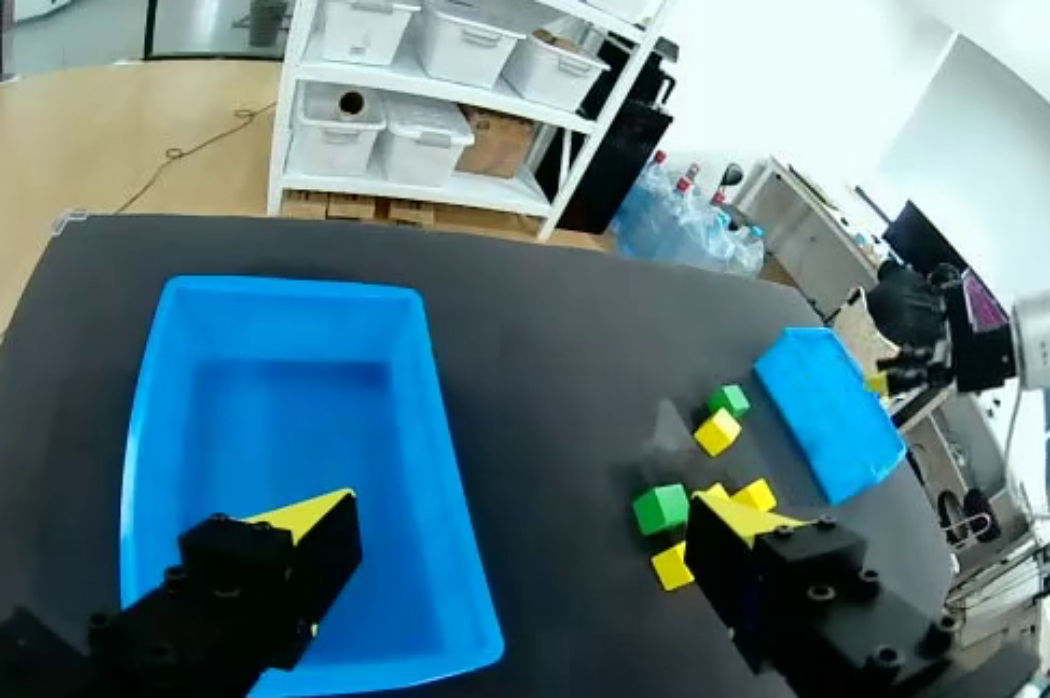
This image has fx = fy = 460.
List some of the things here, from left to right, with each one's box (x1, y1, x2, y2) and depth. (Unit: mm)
1. large blue plastic tray: [121, 276, 505, 698], 266 mm
2. white storage shelf: [282, 159, 550, 218], 1778 mm
3. clear plastic storage bin: [289, 84, 386, 177], 1290 mm
4. white storage shelf: [298, 32, 595, 134], 1194 mm
5. clear plastic storage bin: [382, 95, 474, 185], 1412 mm
6. cardboard box: [455, 106, 535, 179], 1642 mm
7. clear plastic storage bin: [505, 34, 610, 112], 1367 mm
8. large plastic water bottle: [612, 151, 673, 239], 1894 mm
9. green cube: [634, 485, 690, 536], 308 mm
10. yellow cube: [651, 543, 694, 590], 286 mm
11. yellow cube: [694, 409, 742, 457], 397 mm
12. green cube: [707, 383, 750, 420], 430 mm
13. yellow cube: [731, 478, 776, 511], 351 mm
14. small blue plastic tray: [755, 327, 906, 504], 415 mm

